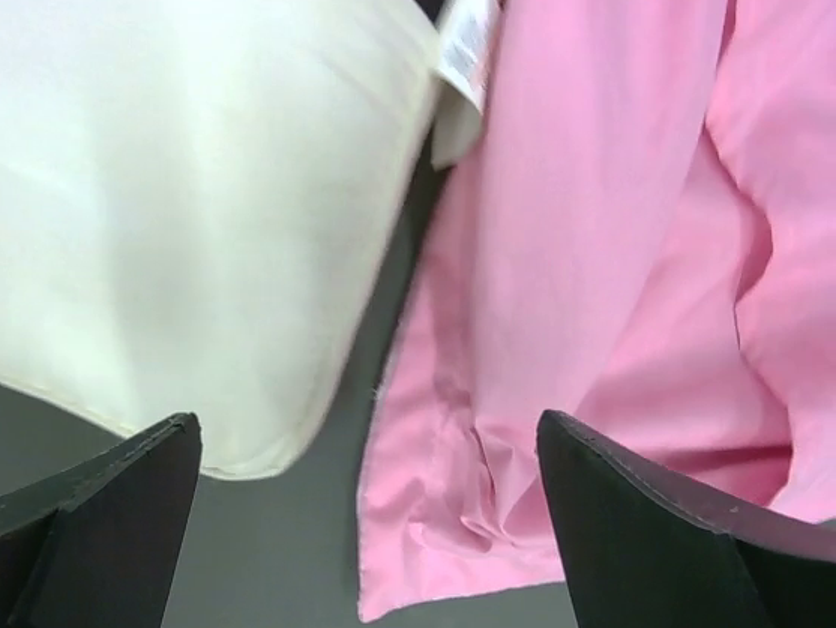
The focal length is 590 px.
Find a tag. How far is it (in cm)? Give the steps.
Location: (473, 11)
Edges: (437, 73), (487, 81)
Apparent size = sqrt((487 - 437)^2 + (81 - 73)^2) = 51 px
Physical size: about 1.7 cm
Depth = focal length * physical size / apparent size = 590 * 1.7 / 51 = 19.7 cm
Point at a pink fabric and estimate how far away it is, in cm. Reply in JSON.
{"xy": [628, 274], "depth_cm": 22.4}
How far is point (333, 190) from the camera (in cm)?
18.0
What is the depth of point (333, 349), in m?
0.20
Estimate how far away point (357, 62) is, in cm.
17.4
